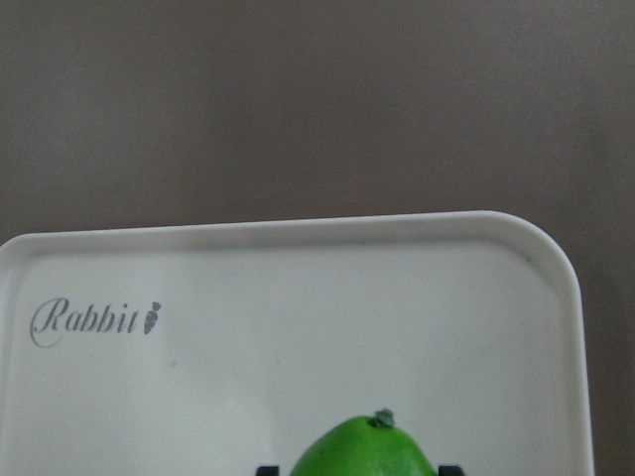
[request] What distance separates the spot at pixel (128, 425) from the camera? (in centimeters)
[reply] 23.2 centimetres.
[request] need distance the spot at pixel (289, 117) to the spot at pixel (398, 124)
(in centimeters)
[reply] 5.6 centimetres.
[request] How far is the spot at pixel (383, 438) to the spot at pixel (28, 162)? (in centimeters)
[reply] 26.4 centimetres.
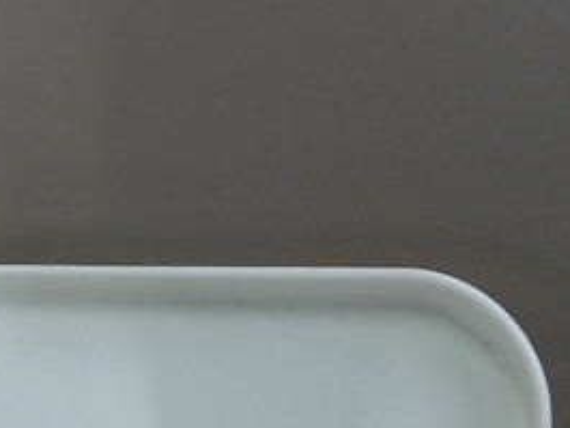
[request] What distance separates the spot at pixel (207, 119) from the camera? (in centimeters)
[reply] 29.6 centimetres.
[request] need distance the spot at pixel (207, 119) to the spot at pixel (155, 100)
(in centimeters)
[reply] 1.9 centimetres.
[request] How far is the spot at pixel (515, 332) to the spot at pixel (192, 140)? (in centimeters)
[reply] 10.8 centimetres.
